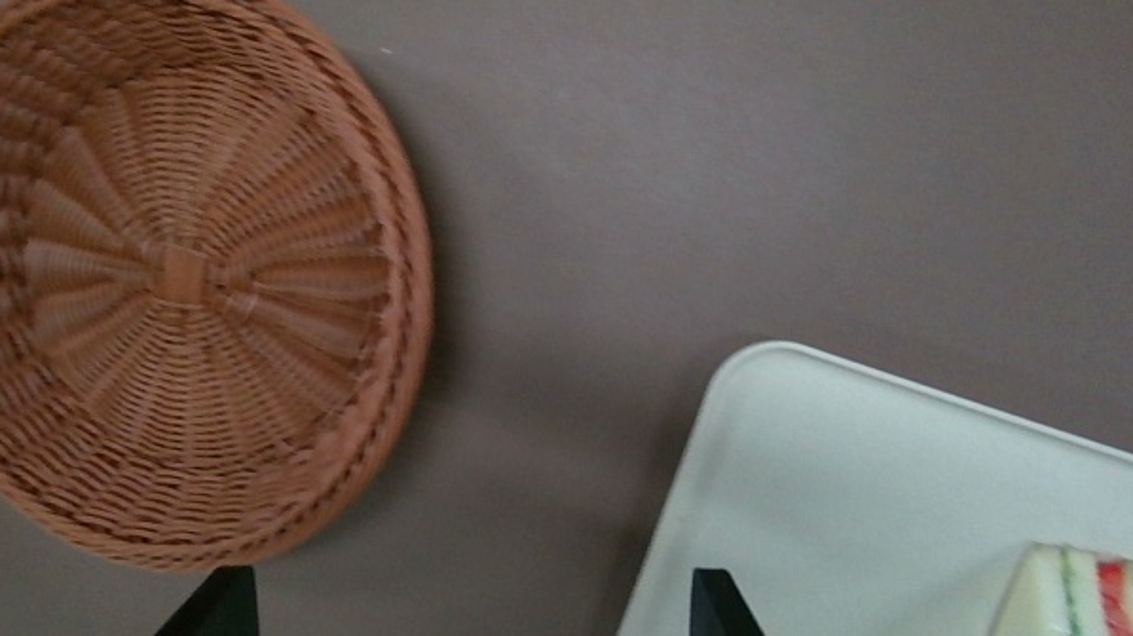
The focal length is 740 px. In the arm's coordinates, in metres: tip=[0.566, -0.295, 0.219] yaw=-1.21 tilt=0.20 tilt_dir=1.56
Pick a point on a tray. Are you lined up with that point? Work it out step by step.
Tray: pixel (868, 504)
Where the gripper would land: (586, 405)
Error right in the picture ~ 0.138 m
Error up in the picture ~ -0.046 m
Picture right, in the arm's axes = (cos(yaw), sin(yaw)) = (cos(-1.21), sin(-1.21)) = (0.353, -0.936)
Picture up, in the arm's axes = (-sin(yaw), cos(yaw)) = (0.936, 0.353)
Move = error right * picture right + error up * picture up = 0.138 * (0.353, -0.936) + (-0.046) * (0.936, 0.353) = (0.006, -0.145) m
New position = tip + move = (0.566, -0.295) + (0.006, -0.145) = (0.572, -0.440) m
Length of the move = sqrt(0.006**2 + (-0.145)**2) = 0.145 m
Lined up (within 0.02 m)? 0.145 >= 0.02, so no
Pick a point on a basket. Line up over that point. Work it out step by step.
Basket: pixel (177, 280)
Where the gripper would land: (586, 405)
Error right in the picture ~ -0.216 m
Error up in the picture ~ 0.065 m
Picture right, in the arm's axes = (cos(yaw), sin(yaw)) = (cos(-1.21), sin(-1.21)) = (0.353, -0.936)
Picture up, in the arm's axes = (-sin(yaw), cos(yaw)) = (0.936, 0.353)
Move = error right * picture right + error up * picture up = -0.216 * (0.353, -0.936) + 0.065 * (0.936, 0.353) = (-0.015, 0.225) m
New position = tip + move = (0.566, -0.295) + (-0.015, 0.225) = (0.551, -0.070) m
Length of the move = sqrt((-0.015)**2 + 0.225**2) = 0.225 m
Lined up already (within 0.02 m)? 0.225 >= 0.02, so no
